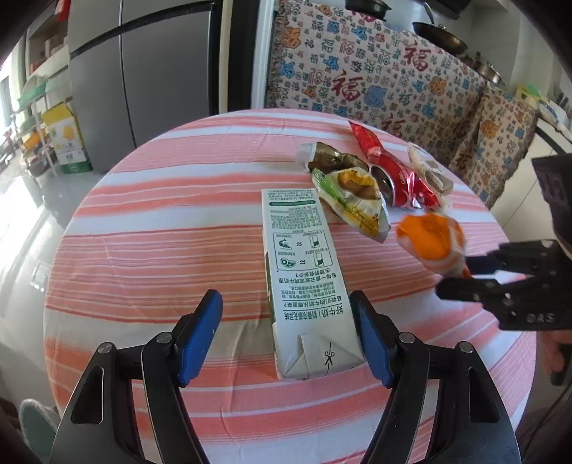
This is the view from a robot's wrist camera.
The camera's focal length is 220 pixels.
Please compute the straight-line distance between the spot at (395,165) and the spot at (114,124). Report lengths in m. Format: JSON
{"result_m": 1.150}

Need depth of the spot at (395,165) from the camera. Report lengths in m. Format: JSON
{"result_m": 0.201}

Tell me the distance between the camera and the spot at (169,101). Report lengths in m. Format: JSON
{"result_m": 0.673}

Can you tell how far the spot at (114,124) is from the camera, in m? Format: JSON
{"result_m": 0.713}

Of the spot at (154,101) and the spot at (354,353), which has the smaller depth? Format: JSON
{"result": "spot at (354,353)"}

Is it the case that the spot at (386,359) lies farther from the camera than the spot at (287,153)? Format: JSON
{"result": false}

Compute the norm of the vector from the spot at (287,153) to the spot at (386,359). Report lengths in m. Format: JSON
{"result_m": 0.261}

